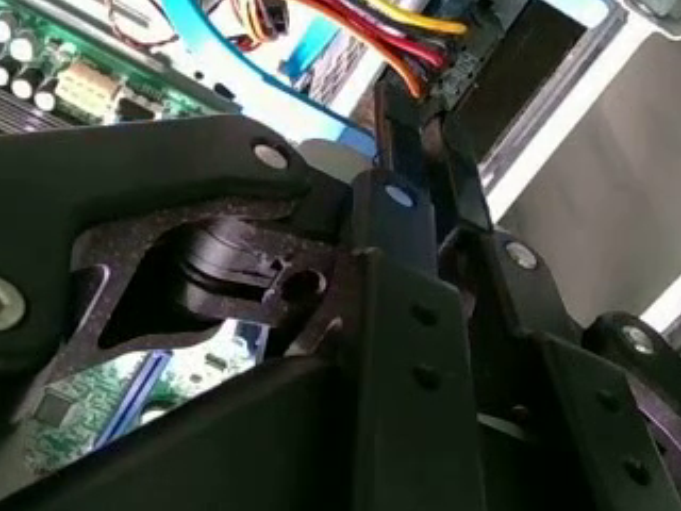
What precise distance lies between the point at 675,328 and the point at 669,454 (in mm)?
78

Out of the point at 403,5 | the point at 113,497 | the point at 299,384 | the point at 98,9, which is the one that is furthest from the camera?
the point at 98,9

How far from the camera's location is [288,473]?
77 mm

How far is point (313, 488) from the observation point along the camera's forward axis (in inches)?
3.03

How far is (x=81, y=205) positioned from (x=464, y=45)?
93mm

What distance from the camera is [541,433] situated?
0.313 ft

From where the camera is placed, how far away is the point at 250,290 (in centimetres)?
11.4

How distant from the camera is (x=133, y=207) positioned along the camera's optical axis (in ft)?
0.30

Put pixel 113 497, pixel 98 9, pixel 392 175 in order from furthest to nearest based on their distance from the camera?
pixel 98 9
pixel 392 175
pixel 113 497

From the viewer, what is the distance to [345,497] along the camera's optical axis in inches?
2.74

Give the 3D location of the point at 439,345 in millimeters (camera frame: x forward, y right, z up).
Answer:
(90, 11, -10)

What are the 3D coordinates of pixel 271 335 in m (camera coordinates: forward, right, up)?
(0.117, -0.009, -0.011)

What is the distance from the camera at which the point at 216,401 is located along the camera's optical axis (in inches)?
3.19

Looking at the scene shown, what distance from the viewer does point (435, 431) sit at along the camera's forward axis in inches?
3.09

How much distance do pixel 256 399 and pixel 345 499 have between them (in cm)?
1.7

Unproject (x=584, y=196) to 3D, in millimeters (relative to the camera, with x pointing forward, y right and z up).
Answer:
(287, 84, 20)

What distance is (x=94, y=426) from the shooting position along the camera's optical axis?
43.1 cm

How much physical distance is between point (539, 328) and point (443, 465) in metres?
0.04

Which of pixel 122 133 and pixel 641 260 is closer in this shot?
pixel 122 133

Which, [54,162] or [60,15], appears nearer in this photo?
[54,162]

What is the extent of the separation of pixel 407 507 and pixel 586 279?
0.664 ft

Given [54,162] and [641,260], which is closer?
[54,162]
